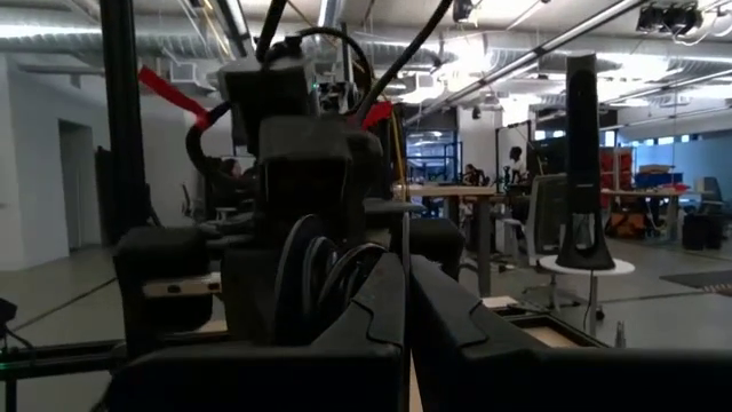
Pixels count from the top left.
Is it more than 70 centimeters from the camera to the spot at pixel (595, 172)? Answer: Yep
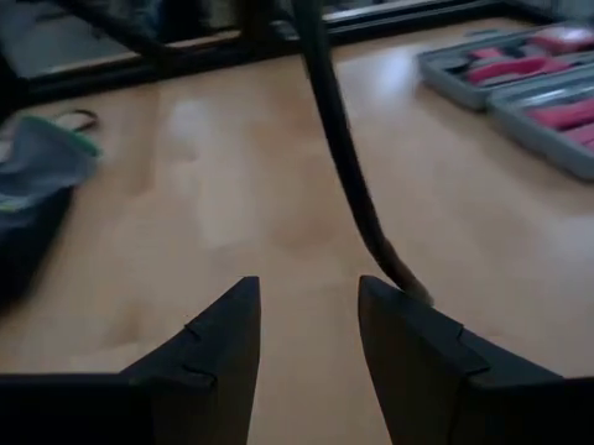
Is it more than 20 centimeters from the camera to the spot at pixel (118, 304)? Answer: Yep
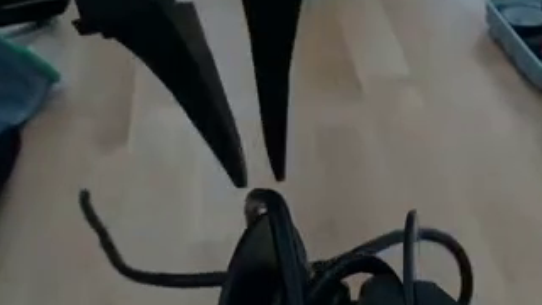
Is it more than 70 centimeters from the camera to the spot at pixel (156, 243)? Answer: Nope
